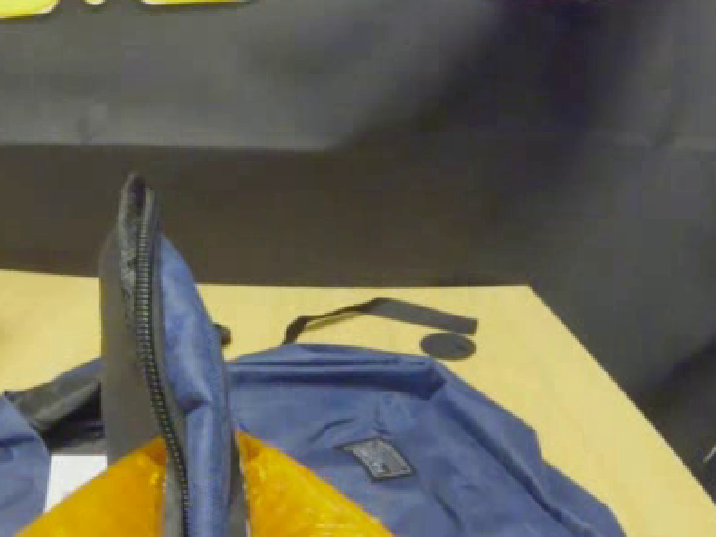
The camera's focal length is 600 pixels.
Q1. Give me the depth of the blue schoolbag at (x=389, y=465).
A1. Close to 356 mm.

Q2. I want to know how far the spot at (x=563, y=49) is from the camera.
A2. That's 608 mm.

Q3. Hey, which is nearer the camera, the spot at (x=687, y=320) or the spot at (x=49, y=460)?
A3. The spot at (x=49, y=460).

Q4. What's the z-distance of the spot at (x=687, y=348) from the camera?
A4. Its depth is about 771 mm.

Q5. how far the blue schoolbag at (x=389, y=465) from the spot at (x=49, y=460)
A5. ~216 mm

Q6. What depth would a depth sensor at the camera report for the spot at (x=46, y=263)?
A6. The depth is 675 mm.

